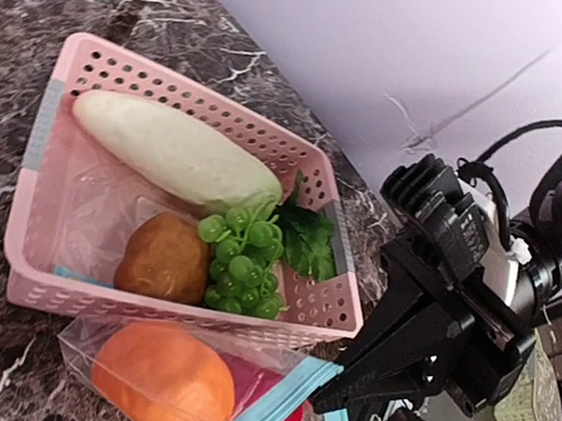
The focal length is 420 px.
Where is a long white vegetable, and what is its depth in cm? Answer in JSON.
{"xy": [180, 154], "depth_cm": 33.2}
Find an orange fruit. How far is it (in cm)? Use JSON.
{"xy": [170, 382], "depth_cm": 18.5}
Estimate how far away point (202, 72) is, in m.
0.527
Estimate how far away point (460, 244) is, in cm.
13.6
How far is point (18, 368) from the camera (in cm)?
24.2
